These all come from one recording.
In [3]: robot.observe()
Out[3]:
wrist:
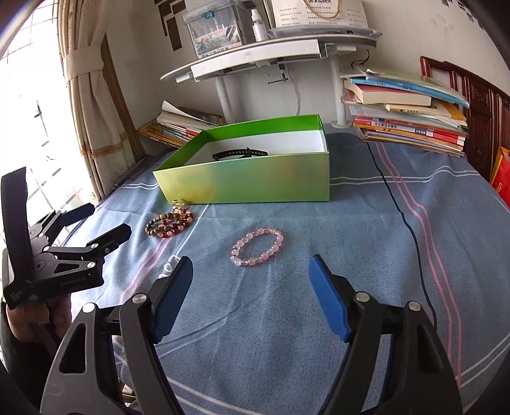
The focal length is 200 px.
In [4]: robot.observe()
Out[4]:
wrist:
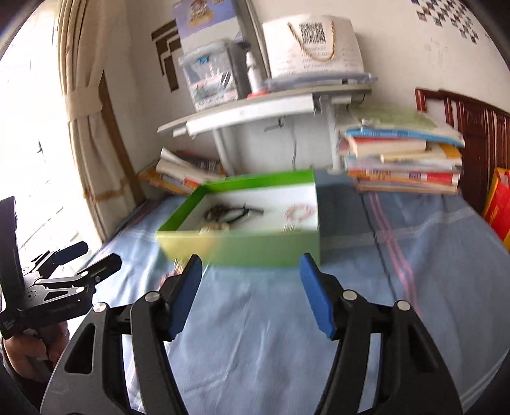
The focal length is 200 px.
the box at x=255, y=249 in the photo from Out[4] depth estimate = 27cm
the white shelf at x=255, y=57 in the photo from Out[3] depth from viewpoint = 27cm
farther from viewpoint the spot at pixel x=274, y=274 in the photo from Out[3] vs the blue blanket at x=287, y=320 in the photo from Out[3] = the spot at pixel x=274, y=274 in the photo from Out[3]
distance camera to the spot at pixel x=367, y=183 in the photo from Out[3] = 27cm
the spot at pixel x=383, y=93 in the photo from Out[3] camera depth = 26cm
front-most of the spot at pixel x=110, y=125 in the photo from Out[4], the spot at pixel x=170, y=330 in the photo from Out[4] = the spot at pixel x=170, y=330 in the photo from Out[4]
